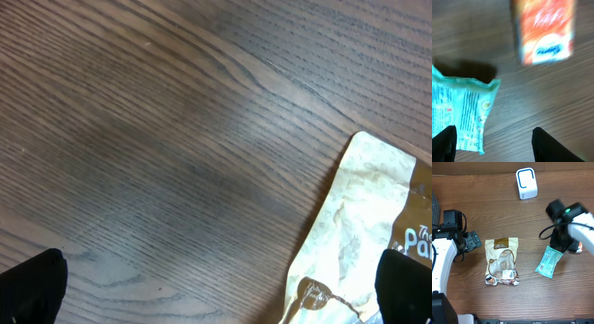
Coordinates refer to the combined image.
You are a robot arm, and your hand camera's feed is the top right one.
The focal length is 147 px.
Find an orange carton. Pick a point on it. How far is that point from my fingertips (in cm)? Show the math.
Where the fingertips would meet: pixel (495, 133), depth ≈ 9.5 cm
Orange carton: pixel (544, 29), depth ≈ 13.8 cm
Ahead = object depth − fingertip depth = 13.8 − 9.5 = 4.3 cm
Right of the fingertips ≈ 4.6 cm
Down from the fingertips ≈ -8.3 cm
Straight-line distance = √(ahead² + right² + down²) = √(4.3² + 4.6² + (-8.3)²) = 10.4 cm
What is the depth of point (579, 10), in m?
0.159
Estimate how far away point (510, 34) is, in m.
0.163
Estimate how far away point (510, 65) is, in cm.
17.8
